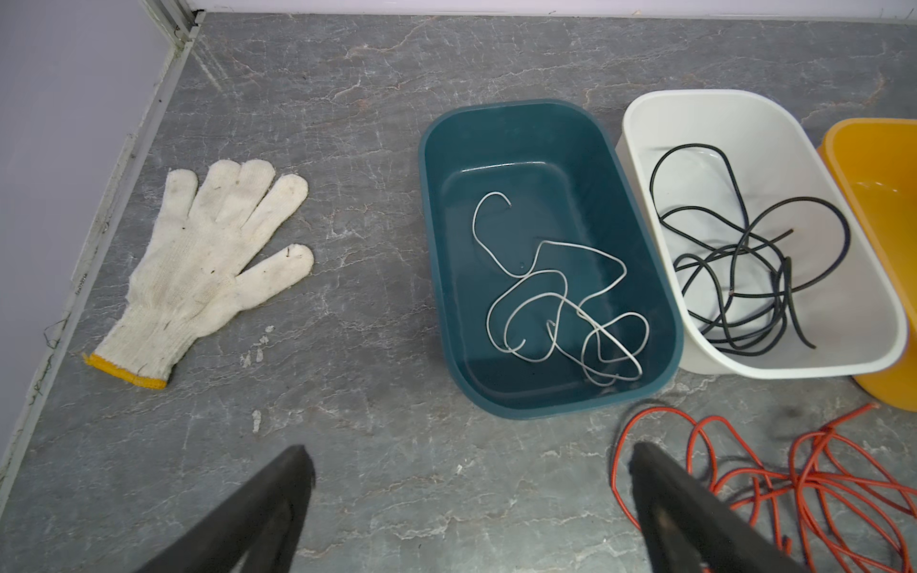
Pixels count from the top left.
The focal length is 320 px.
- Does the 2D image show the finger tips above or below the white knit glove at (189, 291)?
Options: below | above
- below
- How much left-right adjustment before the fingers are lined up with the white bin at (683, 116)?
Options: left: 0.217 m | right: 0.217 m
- right: 0.217 m
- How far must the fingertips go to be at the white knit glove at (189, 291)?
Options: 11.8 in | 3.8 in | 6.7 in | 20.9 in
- 11.8 in
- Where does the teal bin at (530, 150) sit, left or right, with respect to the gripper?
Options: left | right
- right
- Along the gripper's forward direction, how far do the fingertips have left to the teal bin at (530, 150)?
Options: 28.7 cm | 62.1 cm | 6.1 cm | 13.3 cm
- 28.7 cm
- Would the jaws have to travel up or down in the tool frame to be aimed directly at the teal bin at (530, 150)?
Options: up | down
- up
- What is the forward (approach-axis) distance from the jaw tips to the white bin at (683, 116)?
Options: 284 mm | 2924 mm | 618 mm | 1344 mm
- 284 mm
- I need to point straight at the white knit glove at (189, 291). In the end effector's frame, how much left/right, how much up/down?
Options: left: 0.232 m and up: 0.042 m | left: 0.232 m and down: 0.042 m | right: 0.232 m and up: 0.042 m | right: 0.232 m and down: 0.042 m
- left: 0.232 m and down: 0.042 m
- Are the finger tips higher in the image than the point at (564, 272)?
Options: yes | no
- no
